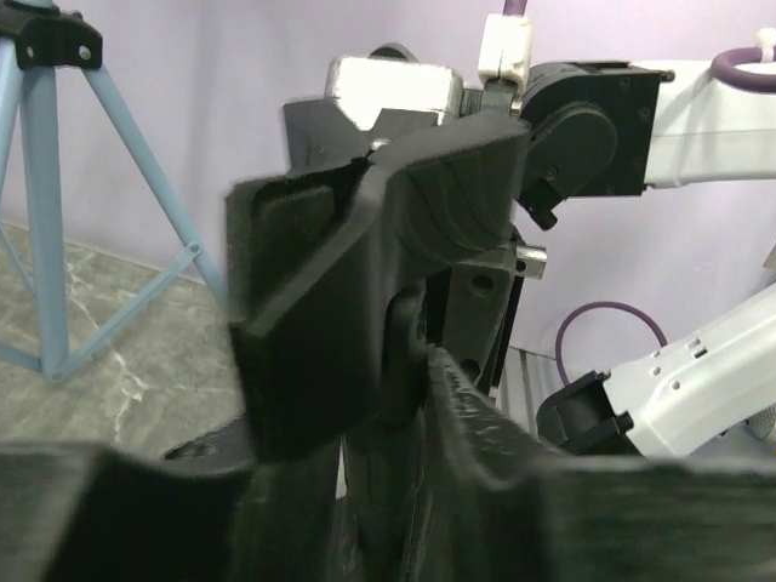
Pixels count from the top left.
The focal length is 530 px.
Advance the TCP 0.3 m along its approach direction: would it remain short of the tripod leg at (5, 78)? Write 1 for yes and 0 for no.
0
